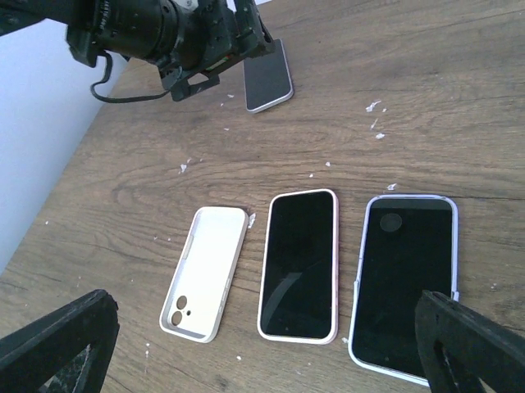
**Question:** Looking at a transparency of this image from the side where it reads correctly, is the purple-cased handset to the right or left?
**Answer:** Right.

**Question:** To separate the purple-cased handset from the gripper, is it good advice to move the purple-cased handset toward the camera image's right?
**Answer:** Yes.

